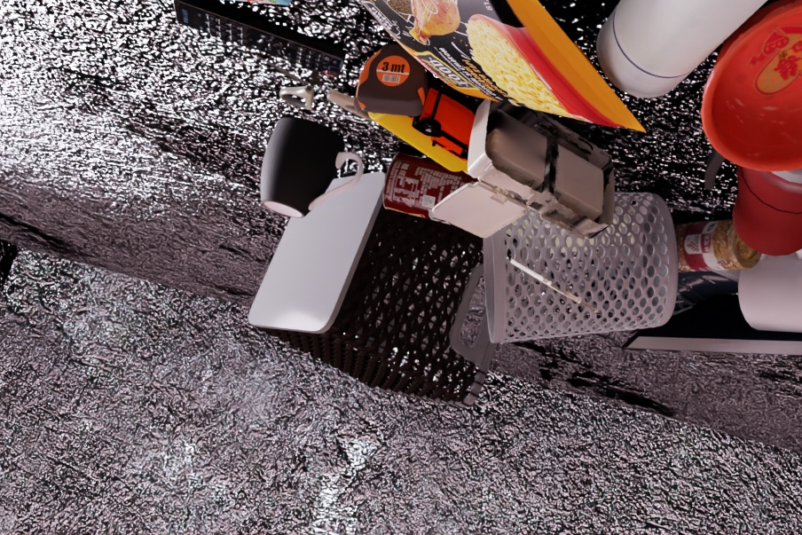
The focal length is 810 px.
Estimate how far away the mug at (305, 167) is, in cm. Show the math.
Edges: (261, 169), (364, 169)
Real size ≈ 12.2 cm
Size in the image = 364 - 261 = 103 px
Depth = focal length × real size / size in the image = 810 × 12.2 / 103 = 95.9 cm
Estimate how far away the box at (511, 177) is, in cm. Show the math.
Edges: (430, 212), (613, 212)
Real size ≈ 16.3 cm
Size in the image = 613 - 430 = 183 px
Depth = focal length × real size / size in the image = 810 × 16.3 / 183 = 72.1 cm
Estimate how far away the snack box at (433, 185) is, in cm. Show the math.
Edges: (393, 159), (473, 181)
Real size ≈ 9.7 cm
Size in the image = √((473 - 393)² + (181 - 159)²) = 83 px
Depth = focal length × real size / size in the image = 810 × 9.7 / 83 = 94.7 cm
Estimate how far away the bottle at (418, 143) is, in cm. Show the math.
Edges: (377, 113), (466, 171)
Real size ≈ 10.7 cm
Size in the image = √((466 - 377)² + (171 - 113)²) = 106 px
Depth = focal length × real size / size in the image = 810 × 10.7 / 106 = 81.8 cm
